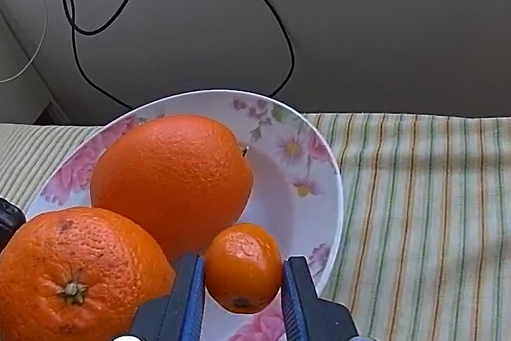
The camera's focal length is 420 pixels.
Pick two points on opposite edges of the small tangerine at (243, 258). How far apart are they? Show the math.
Actual size ~ 2.7 cm
Endpoints: (243, 224), (243, 314)
Size in pixels = 314 - 224 = 90 px
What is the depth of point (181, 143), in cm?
17.0
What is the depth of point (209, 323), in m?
0.17
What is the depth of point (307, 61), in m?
0.45
